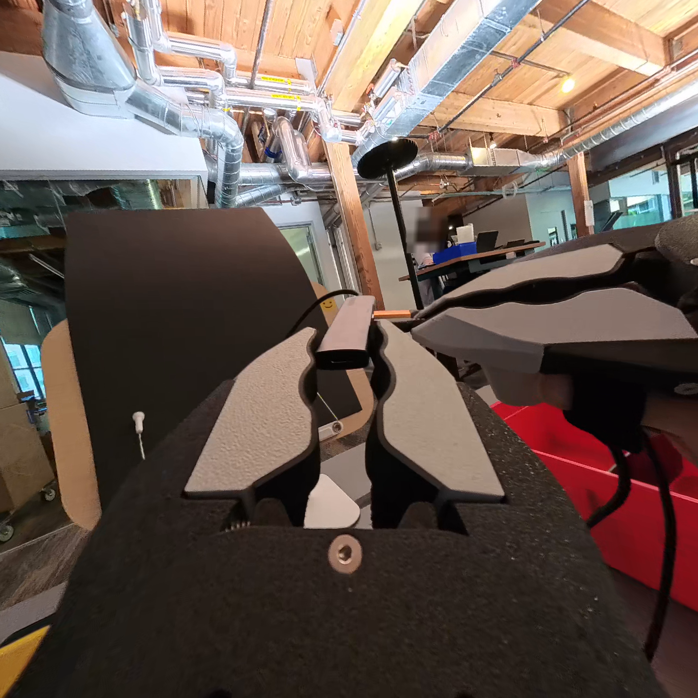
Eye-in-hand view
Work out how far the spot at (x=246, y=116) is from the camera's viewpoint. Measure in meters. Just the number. 2.69
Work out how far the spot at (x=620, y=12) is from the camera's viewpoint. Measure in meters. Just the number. 3.20
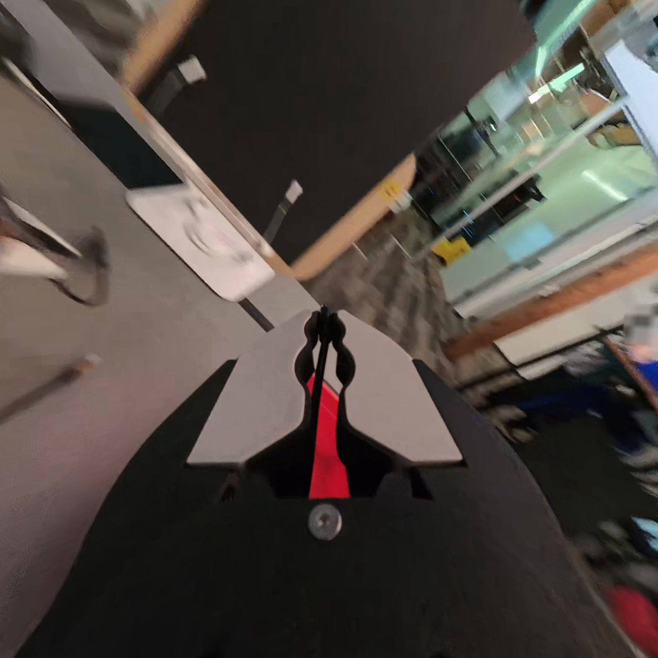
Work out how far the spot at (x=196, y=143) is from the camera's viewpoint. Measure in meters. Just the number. 0.35
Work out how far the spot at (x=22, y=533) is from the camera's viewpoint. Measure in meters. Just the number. 0.22
